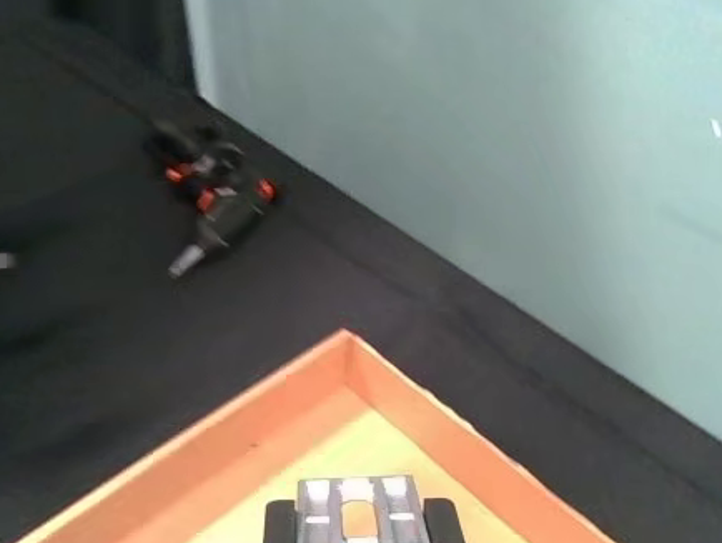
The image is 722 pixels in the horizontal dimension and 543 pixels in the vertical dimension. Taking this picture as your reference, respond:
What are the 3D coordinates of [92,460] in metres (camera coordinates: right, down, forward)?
(-0.142, 0.100, 0.331)

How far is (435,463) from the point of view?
1.176 feet

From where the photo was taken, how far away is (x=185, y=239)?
1.510 ft

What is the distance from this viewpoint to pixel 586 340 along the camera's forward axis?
756mm

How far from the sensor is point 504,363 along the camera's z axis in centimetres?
41.5

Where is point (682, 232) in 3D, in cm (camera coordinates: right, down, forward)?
(29.3, -3.5, 62.1)

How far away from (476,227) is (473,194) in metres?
0.04

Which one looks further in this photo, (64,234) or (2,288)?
(64,234)

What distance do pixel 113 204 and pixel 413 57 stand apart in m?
0.41

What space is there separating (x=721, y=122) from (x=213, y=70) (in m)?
0.73

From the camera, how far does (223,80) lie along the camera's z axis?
1.03 meters

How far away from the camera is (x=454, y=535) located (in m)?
0.14

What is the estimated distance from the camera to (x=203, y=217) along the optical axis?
0.45 m

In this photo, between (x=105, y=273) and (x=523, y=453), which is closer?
(x=523, y=453)

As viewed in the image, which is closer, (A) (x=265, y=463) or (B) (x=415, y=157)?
(A) (x=265, y=463)

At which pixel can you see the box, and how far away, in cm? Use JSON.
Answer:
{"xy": [163, 522], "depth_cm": 31.0}

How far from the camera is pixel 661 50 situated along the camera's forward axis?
0.56 meters

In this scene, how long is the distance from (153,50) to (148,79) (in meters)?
0.37
